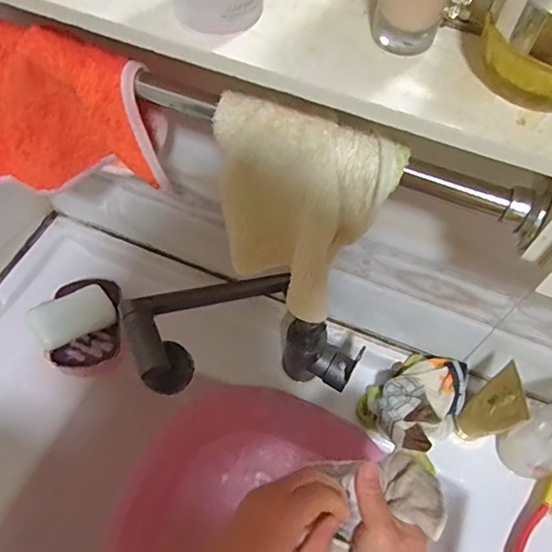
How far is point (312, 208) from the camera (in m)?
0.337
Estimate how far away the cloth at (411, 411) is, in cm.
64.0
